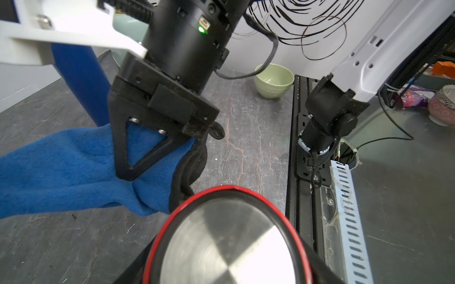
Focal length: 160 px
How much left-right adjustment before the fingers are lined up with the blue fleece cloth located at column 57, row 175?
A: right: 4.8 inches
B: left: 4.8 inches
B
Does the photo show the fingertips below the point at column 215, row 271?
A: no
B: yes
A
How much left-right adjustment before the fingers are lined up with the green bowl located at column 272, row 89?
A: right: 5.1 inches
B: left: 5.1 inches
A
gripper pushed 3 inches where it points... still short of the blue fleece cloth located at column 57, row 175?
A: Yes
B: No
B
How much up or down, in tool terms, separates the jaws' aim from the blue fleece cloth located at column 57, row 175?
Up: 0.7 inches.
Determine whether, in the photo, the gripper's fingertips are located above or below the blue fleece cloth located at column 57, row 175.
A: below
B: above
A
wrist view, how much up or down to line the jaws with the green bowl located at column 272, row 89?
Up: 0.6 inches.
